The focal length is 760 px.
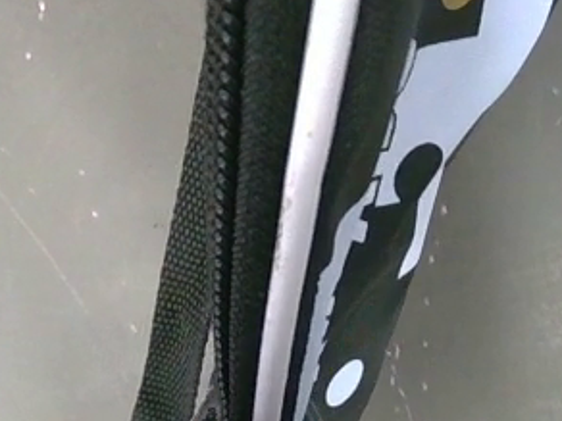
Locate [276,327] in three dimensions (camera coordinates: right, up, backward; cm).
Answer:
(-0.1, -1.5, -9.8)

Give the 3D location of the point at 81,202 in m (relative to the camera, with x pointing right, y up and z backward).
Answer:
(-0.078, 0.003, -0.299)

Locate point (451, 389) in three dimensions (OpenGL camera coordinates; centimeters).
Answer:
(5.7, -6.0, -24.8)

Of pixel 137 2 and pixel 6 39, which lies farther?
pixel 6 39

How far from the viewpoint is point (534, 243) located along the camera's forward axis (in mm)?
226

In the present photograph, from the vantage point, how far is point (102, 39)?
0.277m

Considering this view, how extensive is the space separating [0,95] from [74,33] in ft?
0.150

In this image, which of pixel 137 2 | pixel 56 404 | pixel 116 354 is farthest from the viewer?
pixel 56 404

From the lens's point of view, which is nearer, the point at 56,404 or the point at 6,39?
the point at 6,39

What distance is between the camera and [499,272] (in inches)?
9.15

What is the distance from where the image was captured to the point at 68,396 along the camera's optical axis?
0.331 meters

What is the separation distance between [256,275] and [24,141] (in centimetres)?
23.5

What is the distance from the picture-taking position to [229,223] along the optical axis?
0.092m

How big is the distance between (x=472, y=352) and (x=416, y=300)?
0.97 inches

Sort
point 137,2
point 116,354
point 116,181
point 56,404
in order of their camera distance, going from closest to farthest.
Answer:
point 137,2, point 116,181, point 116,354, point 56,404

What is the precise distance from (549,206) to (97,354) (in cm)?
19.4

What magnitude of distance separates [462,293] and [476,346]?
1.9cm

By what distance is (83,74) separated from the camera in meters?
0.284

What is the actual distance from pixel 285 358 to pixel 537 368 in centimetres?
15.9

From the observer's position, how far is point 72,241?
1.005ft

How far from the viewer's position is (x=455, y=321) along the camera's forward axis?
0.795ft

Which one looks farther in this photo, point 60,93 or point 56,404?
point 56,404

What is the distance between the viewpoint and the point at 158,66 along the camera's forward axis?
10.60 inches
